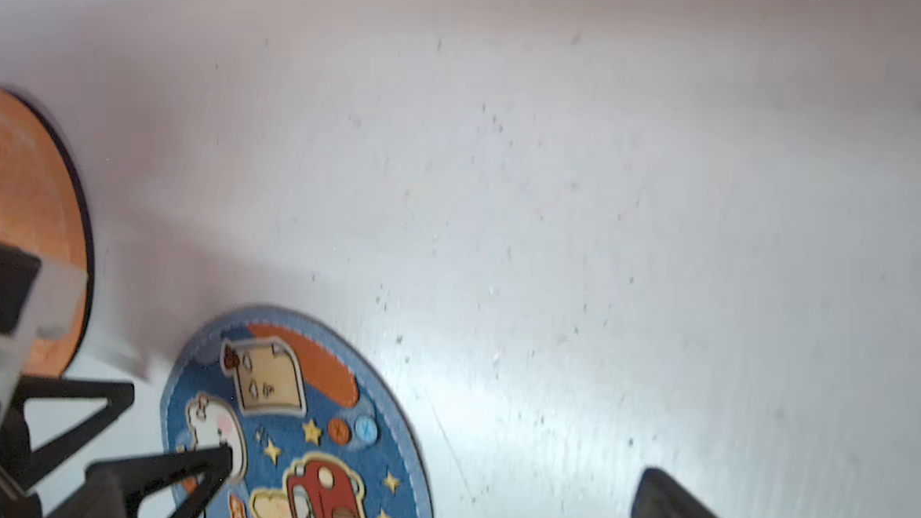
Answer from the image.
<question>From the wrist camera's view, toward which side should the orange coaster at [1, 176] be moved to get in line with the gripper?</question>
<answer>right</answer>
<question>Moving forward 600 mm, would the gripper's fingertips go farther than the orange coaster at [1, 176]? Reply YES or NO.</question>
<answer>YES</answer>
